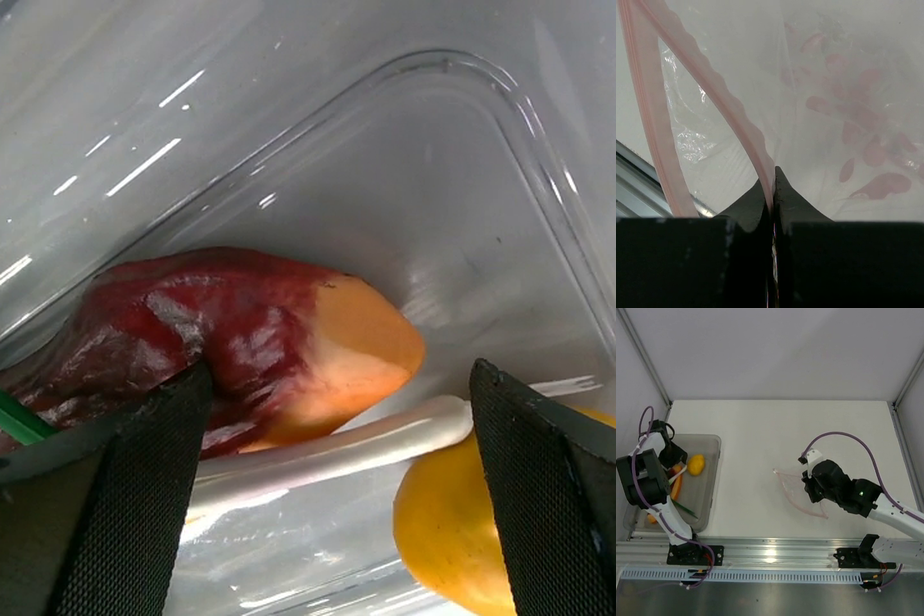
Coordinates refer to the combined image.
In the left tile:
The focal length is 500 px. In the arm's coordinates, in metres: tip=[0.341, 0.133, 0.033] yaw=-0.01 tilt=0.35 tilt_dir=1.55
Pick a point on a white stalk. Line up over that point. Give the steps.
White stalk: pixel (340, 442)
Where the gripper would land: (335, 365)
Offset right in the image ≈ 0.001 m
Offset up in the image ≈ -0.020 m
Image right, in the arm's axes = (cos(yaw), sin(yaw)) = (cos(-0.01), sin(-0.01)) = (1.000, -0.010)
Image up, in the arm's axes = (-sin(yaw), cos(yaw)) = (0.010, 1.000)
Move = offset right × image right + offset up × image up = 0.001 × (1.000, -0.010) + (-0.020) × (0.010, 1.000) = (0.001, -0.020) m
Goal = tip + move = (0.341, 0.133) + (0.001, -0.020) = (0.342, 0.113) m
Distance to move = √(0.001² + (-0.020)²) = 0.02002 m
Lined up before the move (within 0.02 m)? 0.02002 ≥ 0.02, so no
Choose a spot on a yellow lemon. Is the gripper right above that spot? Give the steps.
Yellow lemon: pixel (456, 527)
Where the gripper would land: (335, 365)
Offset right in the image ≈ 0.035 m
Offset up in the image ≈ -0.041 m
Image right, in the arm's axes = (cos(yaw), sin(yaw)) = (cos(-0.01), sin(-0.01)) = (1.000, -0.010)
Image up, in the arm's axes = (-sin(yaw), cos(yaw)) = (0.010, 1.000)
Move = offset right × image right + offset up × image up = 0.035 × (1.000, -0.010) + (-0.041) × (0.010, 1.000) = (0.035, -0.041) m
Goal = tip + move = (0.341, 0.133) + (0.035, -0.041) = (0.376, 0.092) m
Distance to move = √(0.035² + (-0.041)²) = 0.054 m
Lined up (within 0.02 m)? 0.054 ≥ 0.02, so no
